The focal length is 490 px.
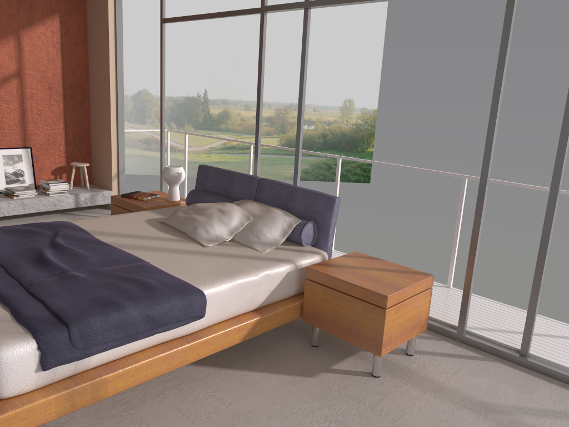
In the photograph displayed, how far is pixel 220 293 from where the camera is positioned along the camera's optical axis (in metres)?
2.86

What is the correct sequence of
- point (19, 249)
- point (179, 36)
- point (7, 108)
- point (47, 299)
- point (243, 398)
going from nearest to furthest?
point (47, 299) → point (243, 398) → point (19, 249) → point (7, 108) → point (179, 36)

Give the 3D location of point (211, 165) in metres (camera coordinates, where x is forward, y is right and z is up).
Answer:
(23.58, -3.50, 2.30)

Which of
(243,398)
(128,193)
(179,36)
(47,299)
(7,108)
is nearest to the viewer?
(47,299)

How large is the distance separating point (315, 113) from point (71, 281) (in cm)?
2169

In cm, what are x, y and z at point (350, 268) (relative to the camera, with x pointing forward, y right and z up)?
(324, 43, -36)

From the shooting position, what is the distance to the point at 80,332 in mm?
2240

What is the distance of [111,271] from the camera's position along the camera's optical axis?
113 inches

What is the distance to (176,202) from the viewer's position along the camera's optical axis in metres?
4.87

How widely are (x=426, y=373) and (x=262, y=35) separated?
3178 mm

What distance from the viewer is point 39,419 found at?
2.14 meters

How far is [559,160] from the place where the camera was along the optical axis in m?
2.97

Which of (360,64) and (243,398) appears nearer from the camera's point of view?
(243,398)

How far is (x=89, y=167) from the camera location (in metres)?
6.97

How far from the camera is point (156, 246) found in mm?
3449

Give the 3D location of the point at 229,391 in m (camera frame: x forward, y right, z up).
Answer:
(2.79, -0.31, -1.01)

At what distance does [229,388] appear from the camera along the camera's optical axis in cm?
281

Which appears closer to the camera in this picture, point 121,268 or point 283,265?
point 121,268

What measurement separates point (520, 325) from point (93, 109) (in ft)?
19.0

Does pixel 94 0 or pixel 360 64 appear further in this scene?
pixel 360 64

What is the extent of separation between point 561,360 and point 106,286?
287cm

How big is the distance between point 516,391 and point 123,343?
230 centimetres

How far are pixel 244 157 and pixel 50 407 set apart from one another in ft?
71.6
